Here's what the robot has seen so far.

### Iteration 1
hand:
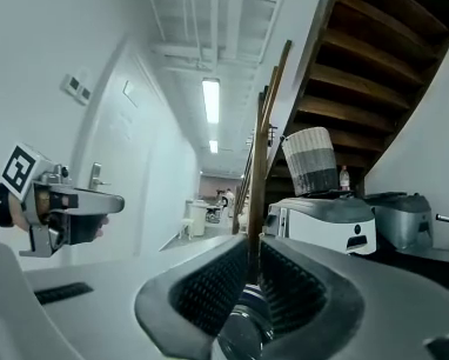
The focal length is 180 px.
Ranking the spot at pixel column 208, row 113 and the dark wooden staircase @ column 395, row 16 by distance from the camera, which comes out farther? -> spot at pixel column 208, row 113
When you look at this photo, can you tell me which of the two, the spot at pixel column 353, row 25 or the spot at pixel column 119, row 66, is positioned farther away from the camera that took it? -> spot at pixel column 119, row 66

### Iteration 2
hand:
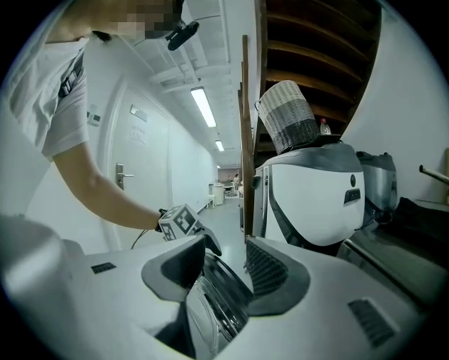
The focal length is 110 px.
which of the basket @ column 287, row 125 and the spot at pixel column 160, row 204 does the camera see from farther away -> spot at pixel column 160, row 204
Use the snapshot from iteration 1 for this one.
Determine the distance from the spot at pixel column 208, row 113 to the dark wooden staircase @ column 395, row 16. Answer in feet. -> 8.2

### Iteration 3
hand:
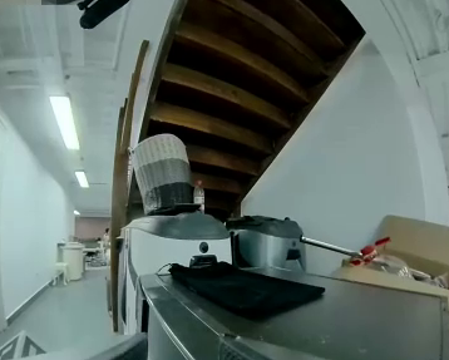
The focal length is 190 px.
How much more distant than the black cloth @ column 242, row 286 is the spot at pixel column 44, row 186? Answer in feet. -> 6.1
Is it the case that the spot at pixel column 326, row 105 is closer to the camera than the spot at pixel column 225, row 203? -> yep
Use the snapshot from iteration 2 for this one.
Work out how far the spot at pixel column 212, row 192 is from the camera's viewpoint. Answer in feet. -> 12.9
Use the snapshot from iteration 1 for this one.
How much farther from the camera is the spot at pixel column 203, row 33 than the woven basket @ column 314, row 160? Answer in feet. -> 0.9
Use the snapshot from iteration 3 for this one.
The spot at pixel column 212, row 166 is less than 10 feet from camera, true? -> yep
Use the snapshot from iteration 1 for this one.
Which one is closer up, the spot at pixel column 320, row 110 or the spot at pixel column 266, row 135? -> spot at pixel column 320, row 110
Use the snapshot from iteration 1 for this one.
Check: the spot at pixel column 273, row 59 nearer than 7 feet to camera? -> yep
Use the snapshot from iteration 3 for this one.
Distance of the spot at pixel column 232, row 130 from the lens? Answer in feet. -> 5.5
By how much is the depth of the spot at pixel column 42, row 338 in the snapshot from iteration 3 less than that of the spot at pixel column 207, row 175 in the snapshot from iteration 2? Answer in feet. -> 9.7
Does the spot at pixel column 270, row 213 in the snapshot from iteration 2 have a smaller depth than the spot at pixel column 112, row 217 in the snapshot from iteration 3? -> yep
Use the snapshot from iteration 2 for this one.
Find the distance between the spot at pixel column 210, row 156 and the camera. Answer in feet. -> 12.8
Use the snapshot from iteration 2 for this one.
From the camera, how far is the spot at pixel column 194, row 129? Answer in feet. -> 8.8
